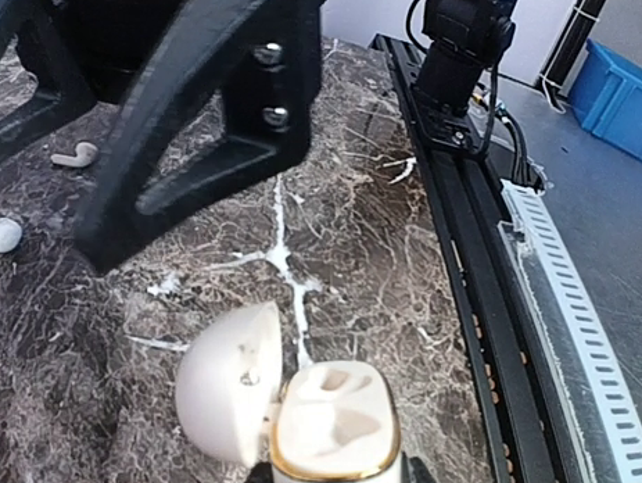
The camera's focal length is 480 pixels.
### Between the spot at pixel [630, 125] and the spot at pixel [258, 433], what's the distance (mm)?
about 731 millimetres

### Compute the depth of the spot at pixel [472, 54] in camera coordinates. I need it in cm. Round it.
about 42 centimetres

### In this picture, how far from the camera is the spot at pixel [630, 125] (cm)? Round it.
about 59 centimetres

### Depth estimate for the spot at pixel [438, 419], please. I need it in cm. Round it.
about 22 centimetres

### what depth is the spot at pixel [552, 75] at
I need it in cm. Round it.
about 68 centimetres

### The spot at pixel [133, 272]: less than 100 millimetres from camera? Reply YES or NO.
NO

